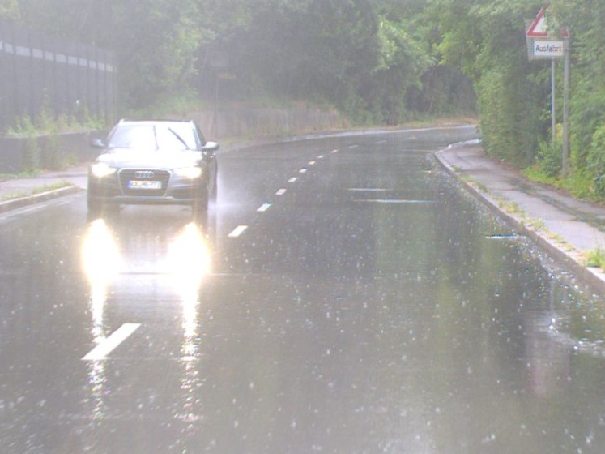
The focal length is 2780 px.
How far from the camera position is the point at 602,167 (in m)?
51.1

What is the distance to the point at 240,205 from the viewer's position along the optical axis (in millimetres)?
45346

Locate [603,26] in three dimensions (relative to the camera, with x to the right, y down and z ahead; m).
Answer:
(5.52, -3.65, 50.63)

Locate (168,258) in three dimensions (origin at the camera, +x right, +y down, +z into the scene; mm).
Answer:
(-2090, 479, 43575)

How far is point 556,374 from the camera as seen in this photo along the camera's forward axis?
5326 cm

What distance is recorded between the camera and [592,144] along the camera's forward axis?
53032 millimetres

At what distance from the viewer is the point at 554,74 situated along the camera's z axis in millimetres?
63865

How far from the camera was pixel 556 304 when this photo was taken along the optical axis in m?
53.3

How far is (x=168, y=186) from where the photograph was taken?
43440mm

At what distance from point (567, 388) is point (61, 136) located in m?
13.6

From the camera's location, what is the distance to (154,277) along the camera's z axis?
43.7m

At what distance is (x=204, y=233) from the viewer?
43.6 m

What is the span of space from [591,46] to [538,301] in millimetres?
12015

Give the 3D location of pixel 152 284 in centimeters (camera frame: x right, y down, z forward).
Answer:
(-234, 90, 4346)
